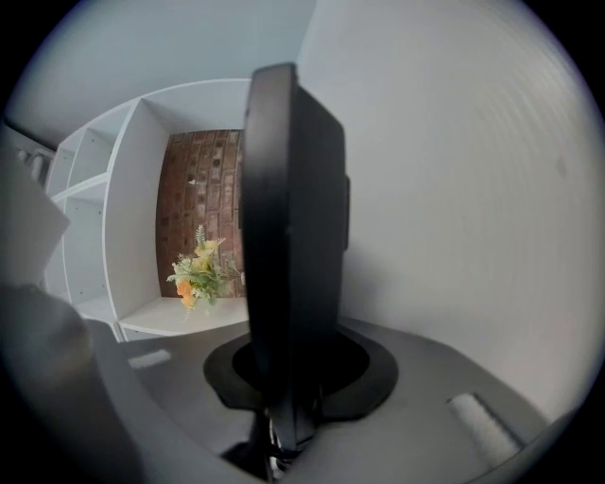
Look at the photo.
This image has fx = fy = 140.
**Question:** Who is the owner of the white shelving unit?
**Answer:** The photo does not show who owns the white shelving unit, so I cannot tell.

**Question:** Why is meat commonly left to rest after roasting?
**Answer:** Meat is rested after roasting so that it retains more of its juices when it is carved.

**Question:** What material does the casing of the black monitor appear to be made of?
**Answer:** The casing of the black monitor appears to be made of plastic.

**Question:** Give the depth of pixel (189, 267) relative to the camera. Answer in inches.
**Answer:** 10.7

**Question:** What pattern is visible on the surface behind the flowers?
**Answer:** The surface behind the flowers has a reddish-brown brick pattern.

